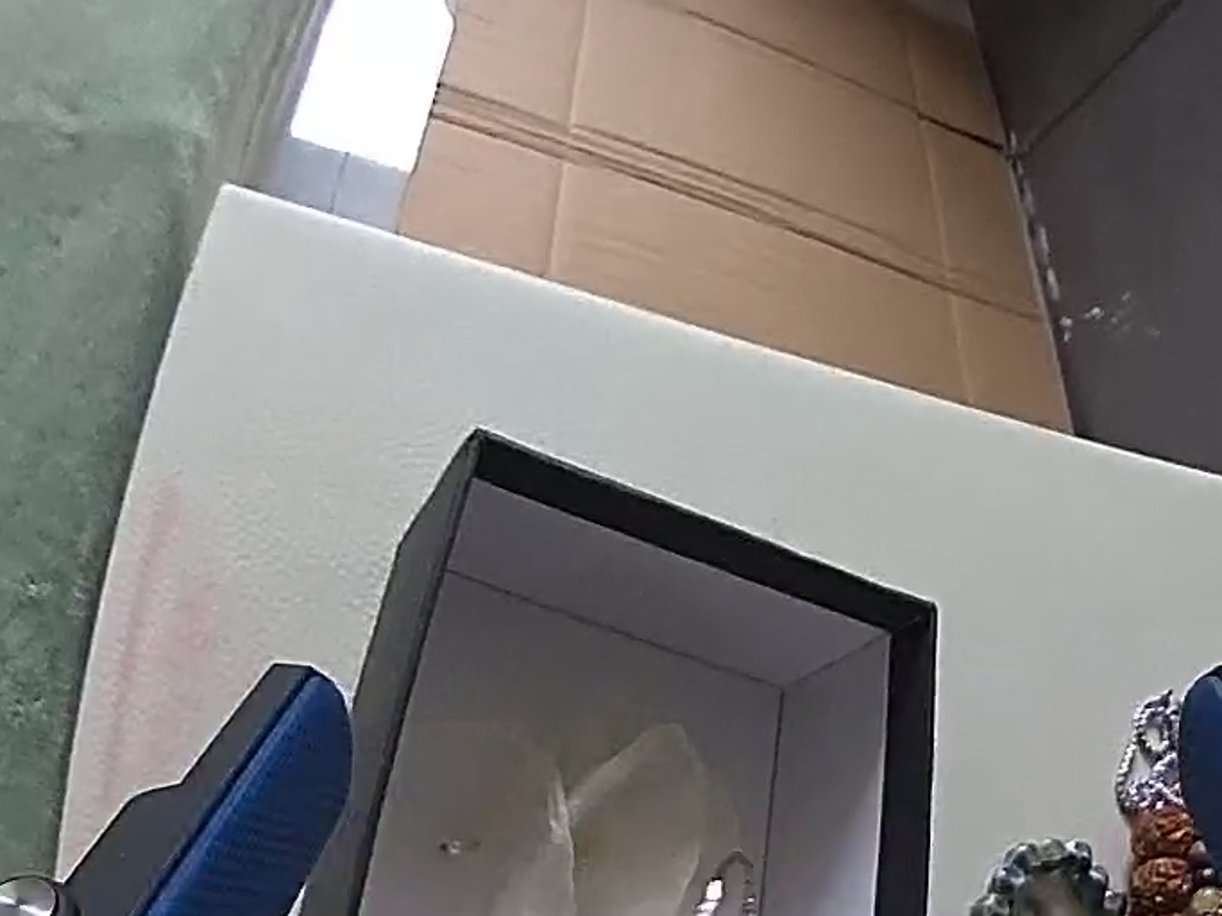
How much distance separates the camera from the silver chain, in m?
The estimated depth of the silver chain from the camera is 0.304 m.
